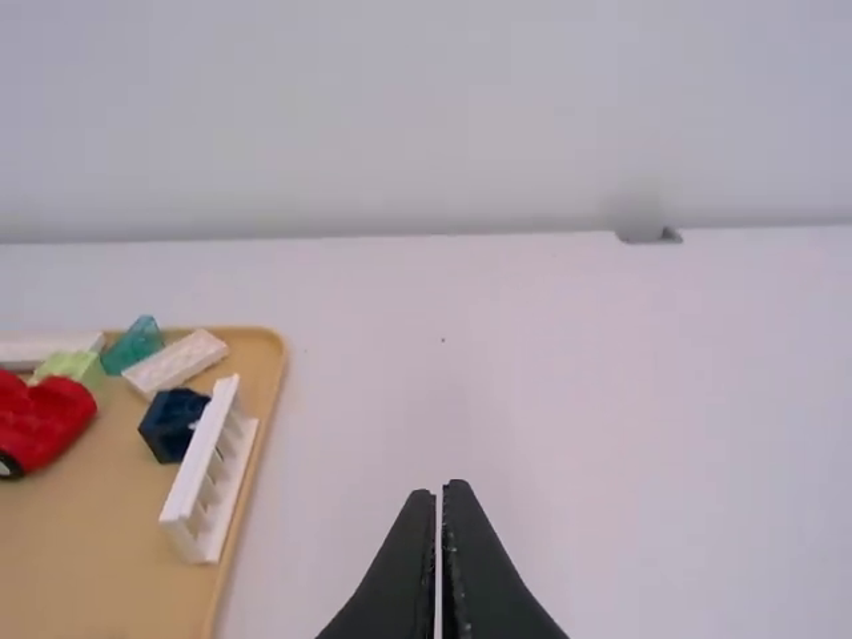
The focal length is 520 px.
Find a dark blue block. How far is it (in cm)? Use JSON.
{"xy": [175, 424], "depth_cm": 29.1}
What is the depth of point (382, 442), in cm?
32.6
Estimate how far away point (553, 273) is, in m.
0.488
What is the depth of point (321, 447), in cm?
32.2
